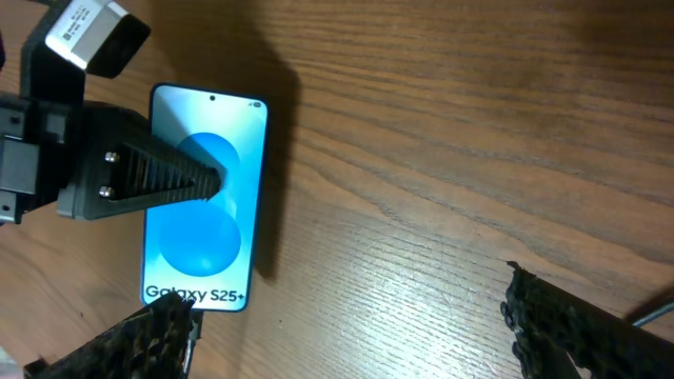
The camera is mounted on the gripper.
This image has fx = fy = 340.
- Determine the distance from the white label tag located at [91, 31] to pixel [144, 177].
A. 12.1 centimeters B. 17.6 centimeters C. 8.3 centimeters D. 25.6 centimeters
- C
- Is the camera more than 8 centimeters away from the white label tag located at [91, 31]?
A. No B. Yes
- B
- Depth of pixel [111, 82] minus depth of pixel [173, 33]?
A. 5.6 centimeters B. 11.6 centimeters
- A
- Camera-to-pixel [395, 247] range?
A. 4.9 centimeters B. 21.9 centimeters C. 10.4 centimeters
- B
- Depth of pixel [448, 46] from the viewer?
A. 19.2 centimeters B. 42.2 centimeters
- A
